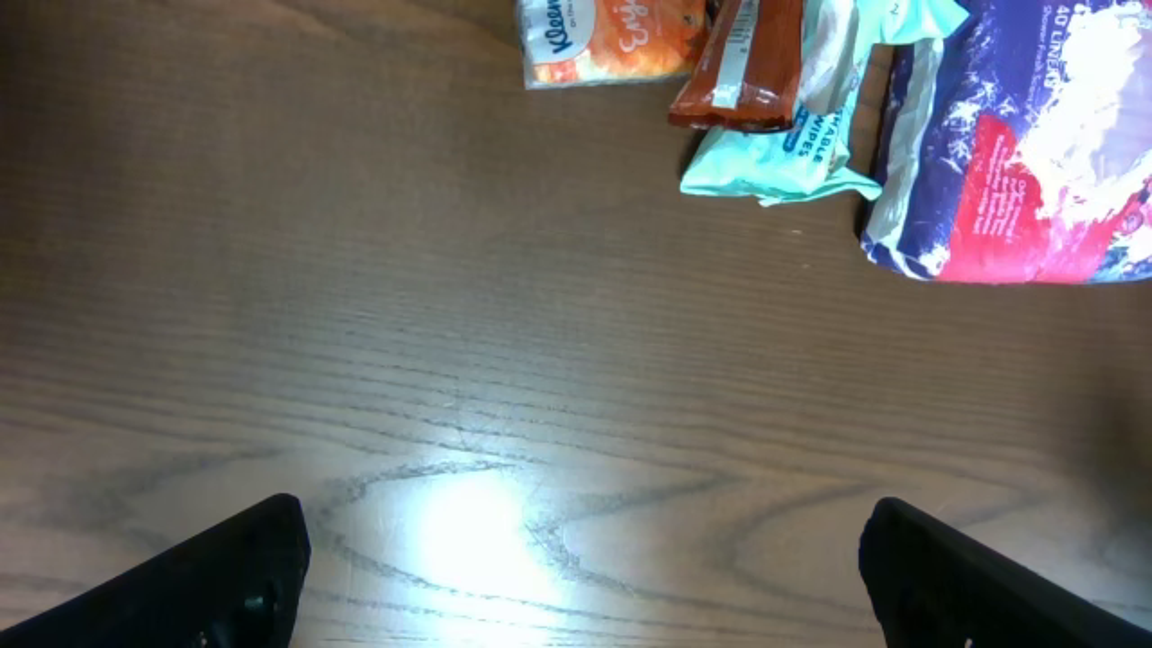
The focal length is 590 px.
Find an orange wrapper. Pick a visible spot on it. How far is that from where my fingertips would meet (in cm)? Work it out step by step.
Where the fingertips would meet: at (575, 532), depth ≈ 9.5 cm
Orange wrapper: at (598, 42), depth ≈ 22.1 cm
Ahead = object depth - fingertip depth = 22.1 - 9.5 = 12.6 cm
Right of the fingertips ≈ 0.8 cm
Down from the fingertips ≈ -14.1 cm
Straight-line distance = √(ahead² + right² + down²) = √(12.6² + 0.8² + (-14.1)²) = 18.9 cm
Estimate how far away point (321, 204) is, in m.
0.250
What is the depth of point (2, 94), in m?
0.226
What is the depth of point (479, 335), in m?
0.271
